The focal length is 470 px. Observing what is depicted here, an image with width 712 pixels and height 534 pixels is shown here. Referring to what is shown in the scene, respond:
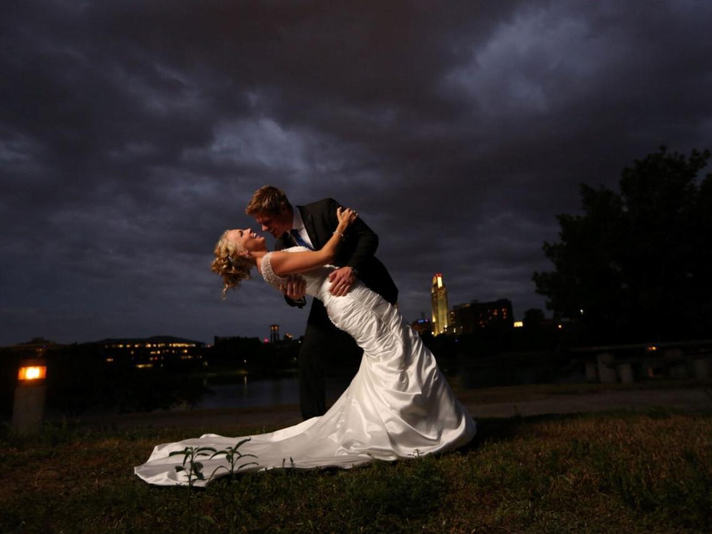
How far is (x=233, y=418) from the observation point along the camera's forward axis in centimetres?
668

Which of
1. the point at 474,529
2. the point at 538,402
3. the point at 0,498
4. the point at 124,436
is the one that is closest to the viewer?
the point at 474,529

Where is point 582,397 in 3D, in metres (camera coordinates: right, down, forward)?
(3.61, 2.09, 7.59)

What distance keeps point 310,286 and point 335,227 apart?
62 cm

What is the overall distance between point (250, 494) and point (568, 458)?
1992mm

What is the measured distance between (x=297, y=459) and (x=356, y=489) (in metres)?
0.73

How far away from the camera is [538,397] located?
25.6 feet

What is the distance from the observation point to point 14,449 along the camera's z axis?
175 inches

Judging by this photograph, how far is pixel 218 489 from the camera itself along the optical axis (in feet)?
8.70

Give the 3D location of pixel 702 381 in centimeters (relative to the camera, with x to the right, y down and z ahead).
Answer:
(618, 205, 849)

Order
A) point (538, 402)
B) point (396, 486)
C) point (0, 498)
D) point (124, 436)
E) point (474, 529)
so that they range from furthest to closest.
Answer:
point (538, 402) > point (124, 436) > point (0, 498) > point (396, 486) > point (474, 529)

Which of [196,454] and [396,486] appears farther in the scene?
[196,454]

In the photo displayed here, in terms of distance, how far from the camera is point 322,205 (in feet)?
13.5

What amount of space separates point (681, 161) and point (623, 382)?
10.0 m

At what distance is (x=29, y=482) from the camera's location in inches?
131

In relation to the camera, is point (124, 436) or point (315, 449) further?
point (124, 436)

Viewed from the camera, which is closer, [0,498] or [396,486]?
[396,486]

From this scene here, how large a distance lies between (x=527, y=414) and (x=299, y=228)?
150 inches

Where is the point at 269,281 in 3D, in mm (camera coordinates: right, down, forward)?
(-675, 114, 3658)

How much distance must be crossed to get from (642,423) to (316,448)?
3004 mm

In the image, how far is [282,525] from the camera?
2.18 m

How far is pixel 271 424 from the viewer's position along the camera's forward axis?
5.77 meters

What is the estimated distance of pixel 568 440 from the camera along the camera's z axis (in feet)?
12.0
